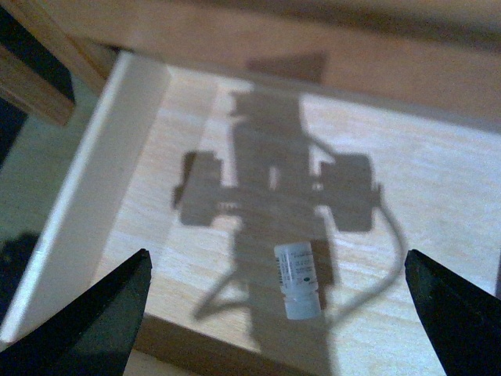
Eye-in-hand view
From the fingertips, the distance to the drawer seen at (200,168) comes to twenty centimetres.
